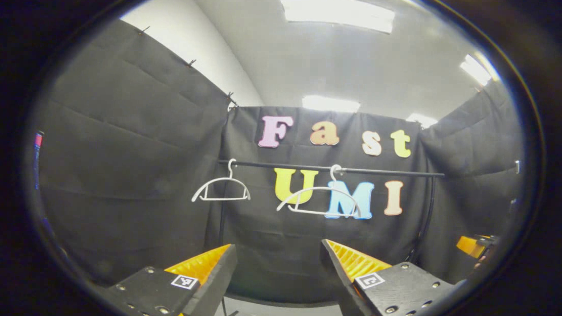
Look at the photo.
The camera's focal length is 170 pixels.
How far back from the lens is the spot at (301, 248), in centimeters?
Depth: 99.6 cm.

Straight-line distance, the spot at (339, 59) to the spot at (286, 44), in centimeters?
Around 74.6 cm.

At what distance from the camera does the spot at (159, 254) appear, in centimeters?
Close to 67.2 cm.

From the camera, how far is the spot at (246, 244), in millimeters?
Maybe 1053 mm.

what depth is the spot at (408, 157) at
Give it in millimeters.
Estimated at 1167 mm.

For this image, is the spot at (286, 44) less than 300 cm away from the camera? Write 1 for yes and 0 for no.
1

